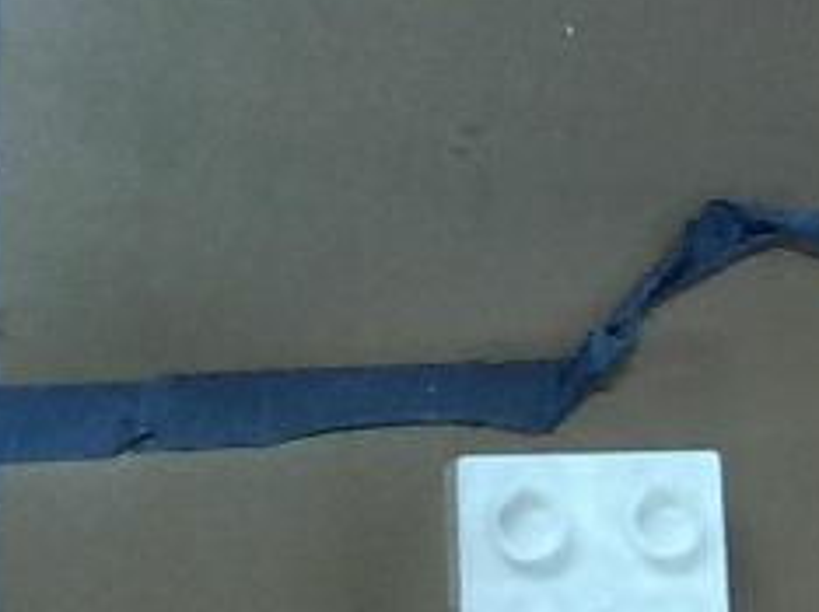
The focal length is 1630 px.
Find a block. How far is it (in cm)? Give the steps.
Position in the image: (586, 554)
Endpoints: (453, 596), (726, 585)
Size in the image = sqrt((726 - 453)^2 + (596 - 585)^2) = 273 px
Physical size ≈ 3.2 cm
Depth = focal length * physical size / size in the image = 1630 * 3.2 / 273 = 19.1 cm
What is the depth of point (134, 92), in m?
0.219
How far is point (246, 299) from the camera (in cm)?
21.5
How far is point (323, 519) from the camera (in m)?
0.210
